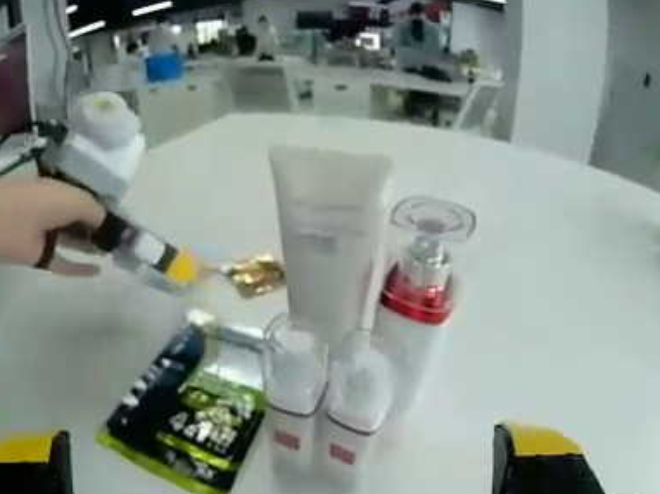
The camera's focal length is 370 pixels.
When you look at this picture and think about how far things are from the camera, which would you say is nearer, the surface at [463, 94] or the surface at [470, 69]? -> the surface at [463, 94]
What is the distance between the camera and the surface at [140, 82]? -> around 2.63 m
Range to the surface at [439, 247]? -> around 0.17 m
